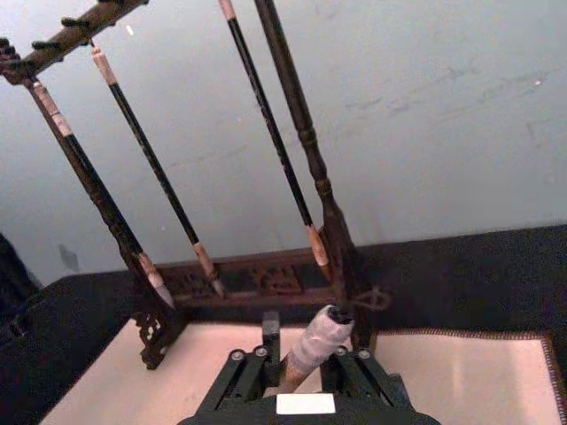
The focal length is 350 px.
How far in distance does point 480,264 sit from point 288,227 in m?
0.254

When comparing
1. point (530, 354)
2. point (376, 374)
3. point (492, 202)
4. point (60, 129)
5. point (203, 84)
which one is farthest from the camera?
point (203, 84)

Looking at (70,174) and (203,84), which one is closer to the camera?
(203,84)

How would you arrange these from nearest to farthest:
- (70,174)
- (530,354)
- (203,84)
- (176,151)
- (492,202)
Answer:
(530,354), (492,202), (203,84), (176,151), (70,174)

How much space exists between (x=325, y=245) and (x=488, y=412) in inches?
6.34

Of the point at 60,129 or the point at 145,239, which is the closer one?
the point at 60,129

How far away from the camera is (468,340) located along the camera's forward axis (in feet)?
0.946

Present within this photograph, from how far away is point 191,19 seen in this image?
1.349 feet

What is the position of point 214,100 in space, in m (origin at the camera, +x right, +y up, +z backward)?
(-0.087, 0.148, -0.457)

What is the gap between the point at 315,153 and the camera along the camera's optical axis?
0.257 metres

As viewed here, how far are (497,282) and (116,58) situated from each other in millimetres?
538

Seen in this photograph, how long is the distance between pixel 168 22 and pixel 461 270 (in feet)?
1.459

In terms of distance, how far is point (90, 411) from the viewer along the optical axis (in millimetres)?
387

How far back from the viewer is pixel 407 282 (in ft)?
1.258

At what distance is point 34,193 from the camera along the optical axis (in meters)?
0.721

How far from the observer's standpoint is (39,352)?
21.78 inches

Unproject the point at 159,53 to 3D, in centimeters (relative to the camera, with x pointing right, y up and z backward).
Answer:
(-15.9, 20.7, -45.1)

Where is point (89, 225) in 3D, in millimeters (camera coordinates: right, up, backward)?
(-395, -26, -711)

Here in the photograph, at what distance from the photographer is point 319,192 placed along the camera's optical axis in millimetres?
271

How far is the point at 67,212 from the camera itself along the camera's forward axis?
714 mm

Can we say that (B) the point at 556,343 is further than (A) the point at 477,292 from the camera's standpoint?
No

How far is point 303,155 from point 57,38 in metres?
0.279

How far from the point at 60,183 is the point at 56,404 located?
0.414 m
